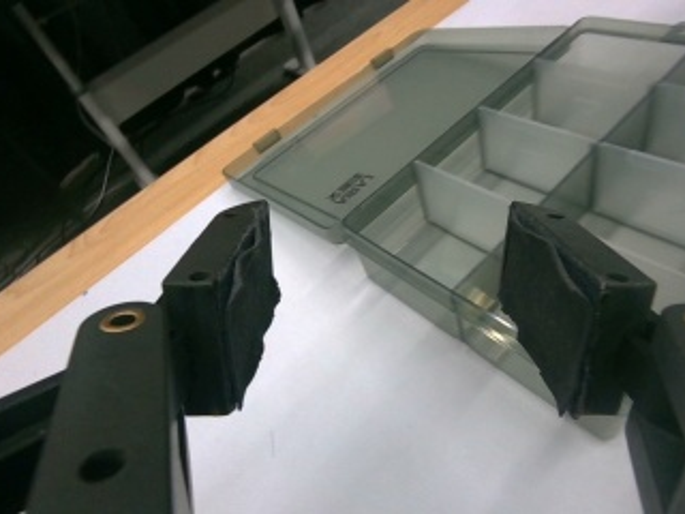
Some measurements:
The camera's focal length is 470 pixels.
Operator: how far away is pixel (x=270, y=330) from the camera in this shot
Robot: 234 mm
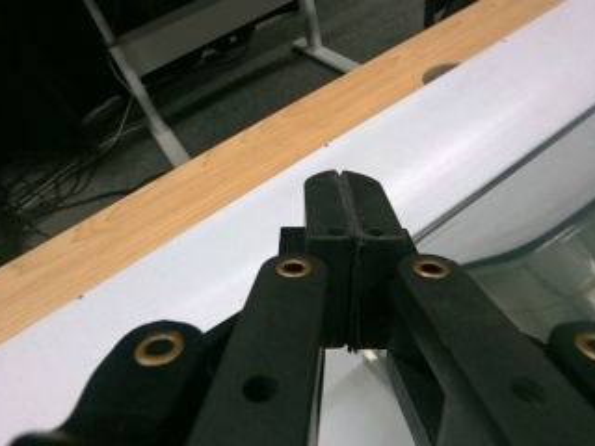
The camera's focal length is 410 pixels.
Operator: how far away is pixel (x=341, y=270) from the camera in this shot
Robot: 87 mm
